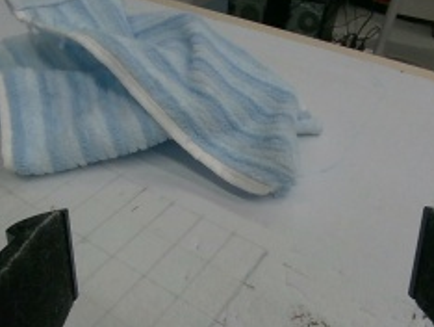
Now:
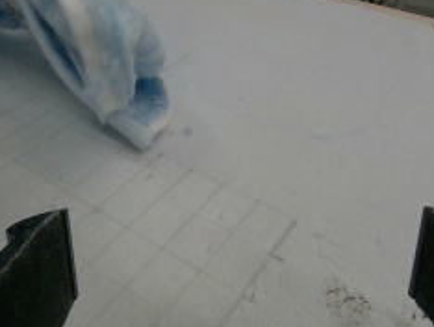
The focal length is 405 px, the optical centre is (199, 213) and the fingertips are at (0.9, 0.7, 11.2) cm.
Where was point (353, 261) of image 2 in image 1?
[317, 289]
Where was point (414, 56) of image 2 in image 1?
[382, 99]
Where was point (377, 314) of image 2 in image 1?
out of view
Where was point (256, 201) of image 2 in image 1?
[232, 233]
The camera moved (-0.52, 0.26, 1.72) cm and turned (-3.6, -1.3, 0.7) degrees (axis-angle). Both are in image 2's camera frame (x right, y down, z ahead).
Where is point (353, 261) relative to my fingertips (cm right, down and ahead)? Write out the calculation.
Match in image 1: (317, 289)
Lens distortion: small
Without the rotation = (317, 289) rotated by (3.6, 1.3, -0.7) degrees = (327, 262)
Disparity in x = 327 − 353 = -26 px
Pixels from centre = 327 − 199 = 128 px
Depth = (focal length × move right − pixels from centre × move ahead) ÷ disparity = (405 × (-0.52) − 128 × 1.72) ÷ (-26) = (-210.6 − 220.16) ÷ (-26) = -430.76 ÷ (-26) = 16.6 cm
Right of the camera = (x − centre x) × depth ÷ focal length = (353 − 199) × 16.6 ÷ 405 = 6.3 cm
Down from the camera = (y − centre y) × depth ÷ focal length = (261 − 213) × 16.6 ÷ 405 = 2.0 cm
Offset = (right, down, depth) − fingertips = (6.3, 2.0, 16.6) − (0.9, 0.7, 11.2) = (5.4, 1.3, 5.4) cm
Would closing now pinch that exact spot? no
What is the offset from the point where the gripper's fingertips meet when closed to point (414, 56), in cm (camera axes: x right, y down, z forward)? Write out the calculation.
Match in image 1: (382, 99)
Lens distortion: small
Without the rotation = (382, 99) rotated by (3.6, 1.3, -0.7) degrees = (395, 67)
Disparity in x = 395 − 414 = -19 px
Pixels from centre = 395 − 199 = 196 px
Depth = (focal length × move right − pixels from centre × move ahead) ÷ disparity = (405 × (-0.52) − 196 × 1.72) ÷ (-19) = (-210.6 − 337.12) ÷ (-19) = -547.72 ÷ (-19) = 28.8 cm
Right of the camera = (x − centre x) × depth ÷ focal length = (414 − 199) × 28.8 ÷ 405 = 15.3 cm
Down from the camera = (y − centre y) × depth ÷ focal length = (56 − 213) × 28.8 ÷ 405 = -11.2 cm
Offset = (right, down, depth) − fingertips = (15.3, -11.2, 28.8) − (0.9, 0.7, 11.2) = (14.4, -11.9, 17.6) cm
Would closing now pinch that exact spot? no
